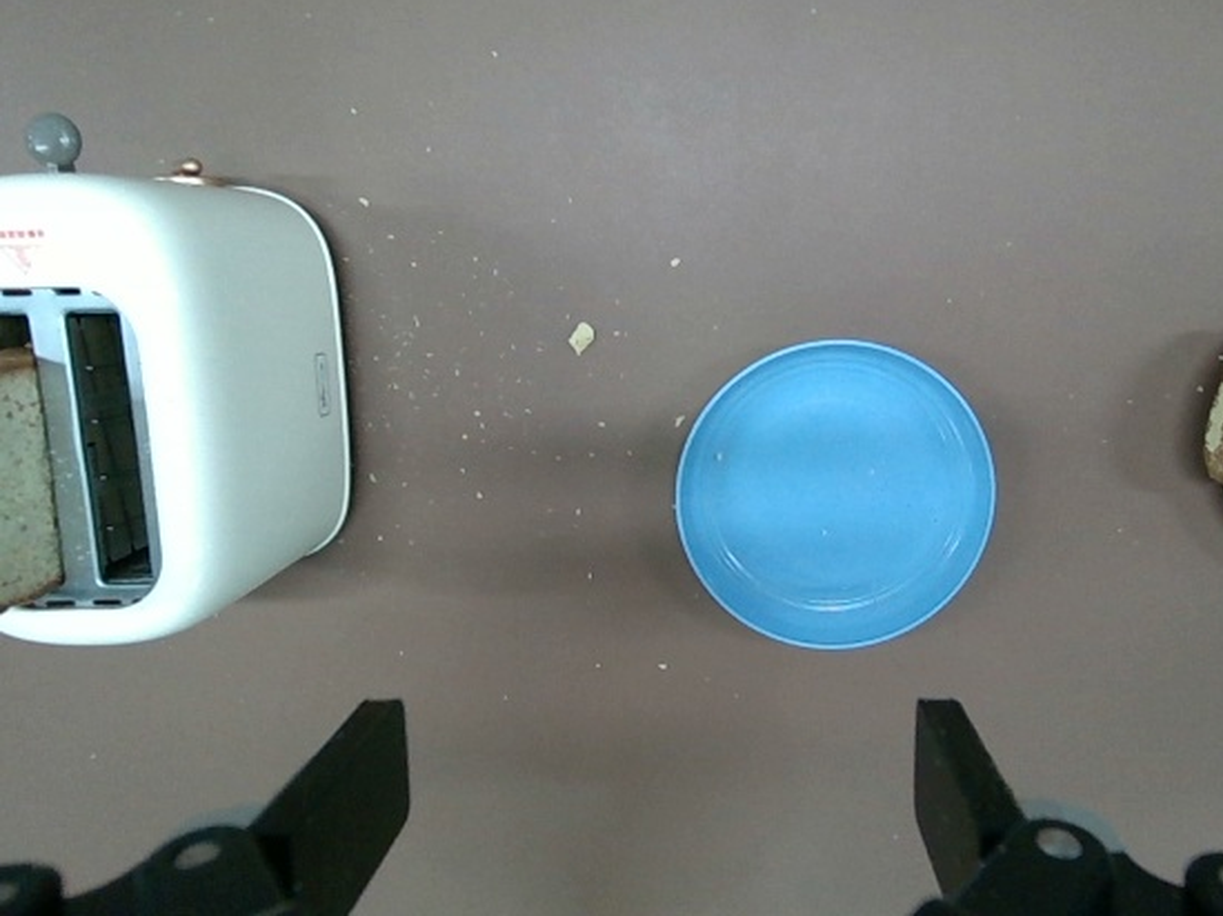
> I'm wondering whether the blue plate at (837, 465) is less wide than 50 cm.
yes
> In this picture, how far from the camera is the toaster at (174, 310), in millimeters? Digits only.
386
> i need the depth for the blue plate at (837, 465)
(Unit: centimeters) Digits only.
55.3
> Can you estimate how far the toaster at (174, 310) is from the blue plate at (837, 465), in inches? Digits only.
14.6
